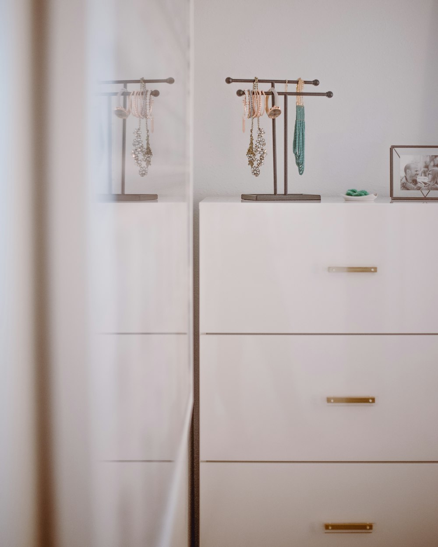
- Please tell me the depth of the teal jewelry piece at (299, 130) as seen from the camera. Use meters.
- I'd estimate 1.281 m.
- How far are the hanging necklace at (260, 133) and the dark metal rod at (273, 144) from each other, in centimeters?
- That's roughly 5.1 cm.
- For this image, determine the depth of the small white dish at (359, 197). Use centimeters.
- Depth: 122.0 cm.
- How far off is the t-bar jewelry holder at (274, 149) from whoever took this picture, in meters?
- 1.257 m, roughly.
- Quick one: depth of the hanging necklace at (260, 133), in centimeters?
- 129.1 cm.
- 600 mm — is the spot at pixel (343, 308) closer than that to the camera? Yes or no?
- No
